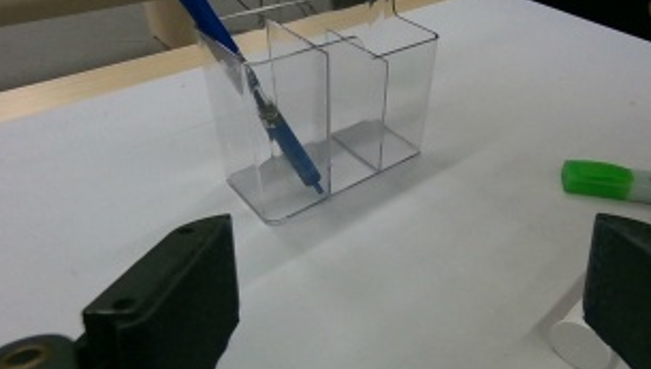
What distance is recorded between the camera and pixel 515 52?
1.551 feet

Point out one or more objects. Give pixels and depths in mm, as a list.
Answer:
- white cylindrical stick (577, 338): 190 mm
- pen (293, 152): 253 mm
- white bench (52, 216): 286 mm

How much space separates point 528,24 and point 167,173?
1.469ft

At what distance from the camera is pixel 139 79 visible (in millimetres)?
462

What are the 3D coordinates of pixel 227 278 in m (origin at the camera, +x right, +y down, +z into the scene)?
(-0.019, 0.019, 0.095)

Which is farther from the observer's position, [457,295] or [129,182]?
[129,182]

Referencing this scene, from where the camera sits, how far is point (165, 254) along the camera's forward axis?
3.23 inches

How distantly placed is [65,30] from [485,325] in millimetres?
2516

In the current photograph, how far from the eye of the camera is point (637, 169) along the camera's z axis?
314mm

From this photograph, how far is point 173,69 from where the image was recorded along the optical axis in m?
0.482

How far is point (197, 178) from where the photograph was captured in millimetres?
313

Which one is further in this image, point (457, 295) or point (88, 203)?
point (88, 203)

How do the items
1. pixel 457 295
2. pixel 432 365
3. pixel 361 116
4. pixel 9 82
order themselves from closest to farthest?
pixel 432 365, pixel 457 295, pixel 361 116, pixel 9 82

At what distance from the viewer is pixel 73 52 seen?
2088mm

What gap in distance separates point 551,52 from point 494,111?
0.160 meters

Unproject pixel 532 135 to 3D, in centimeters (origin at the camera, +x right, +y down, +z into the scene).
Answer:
(16.3, -3.9, 35.0)

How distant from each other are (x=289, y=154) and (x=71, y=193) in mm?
147

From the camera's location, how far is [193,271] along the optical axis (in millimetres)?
80
